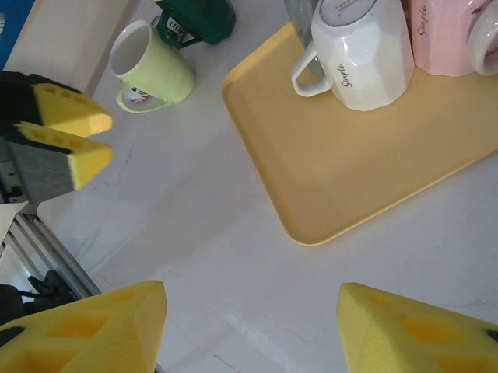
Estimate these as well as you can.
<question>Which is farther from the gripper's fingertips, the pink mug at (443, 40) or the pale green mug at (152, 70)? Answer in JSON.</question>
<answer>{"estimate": "pale green mug"}</answer>
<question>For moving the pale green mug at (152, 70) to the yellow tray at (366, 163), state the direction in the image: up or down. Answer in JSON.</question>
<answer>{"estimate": "down"}</answer>
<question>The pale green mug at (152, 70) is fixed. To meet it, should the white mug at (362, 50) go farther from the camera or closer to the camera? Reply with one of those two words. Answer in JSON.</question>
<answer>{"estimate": "farther"}</answer>
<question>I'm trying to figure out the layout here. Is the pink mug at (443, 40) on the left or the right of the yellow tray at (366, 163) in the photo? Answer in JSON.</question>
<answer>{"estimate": "right"}</answer>
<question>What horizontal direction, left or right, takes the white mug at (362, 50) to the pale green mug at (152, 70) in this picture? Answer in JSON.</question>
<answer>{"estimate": "left"}</answer>
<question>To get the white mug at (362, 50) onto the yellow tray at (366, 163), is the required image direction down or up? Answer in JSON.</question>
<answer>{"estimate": "down"}</answer>
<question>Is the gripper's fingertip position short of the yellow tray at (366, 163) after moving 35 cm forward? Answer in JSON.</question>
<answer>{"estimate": false}</answer>
